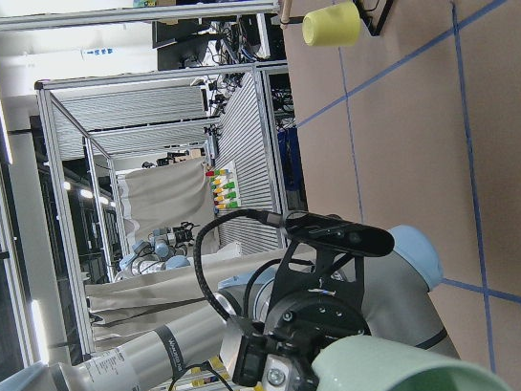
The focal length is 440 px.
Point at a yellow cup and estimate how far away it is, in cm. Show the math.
Position in the image: (331, 26)
Edge pixels: (303, 23), (360, 23)
Apparent size = 360 - 303 = 57 px
True size ≈ 10.2 cm
Depth = focal length · true size / apparent size = 440 · 10.2 / 57 = 78.7 cm
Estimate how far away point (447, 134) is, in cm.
71.8
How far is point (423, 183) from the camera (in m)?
0.812
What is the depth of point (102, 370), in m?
0.537
